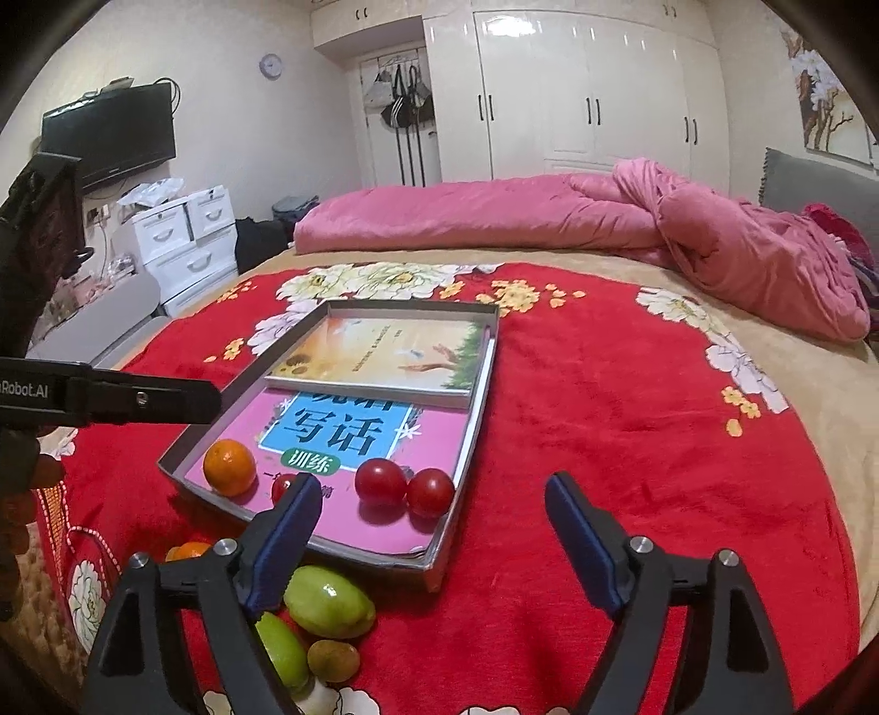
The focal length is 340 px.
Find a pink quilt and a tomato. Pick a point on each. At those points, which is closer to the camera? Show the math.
Pink quilt: at (434, 216), depth ≈ 70.1 cm
Tomato: at (432, 490), depth ≈ 18.1 cm
Depths: 18.1 < 70.1
Closer: tomato
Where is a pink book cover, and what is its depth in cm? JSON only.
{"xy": [324, 435], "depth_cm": 25.5}
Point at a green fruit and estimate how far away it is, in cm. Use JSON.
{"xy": [322, 599], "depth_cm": 13.3}
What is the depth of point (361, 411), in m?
0.276
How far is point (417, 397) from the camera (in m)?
0.279
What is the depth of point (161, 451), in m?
0.245
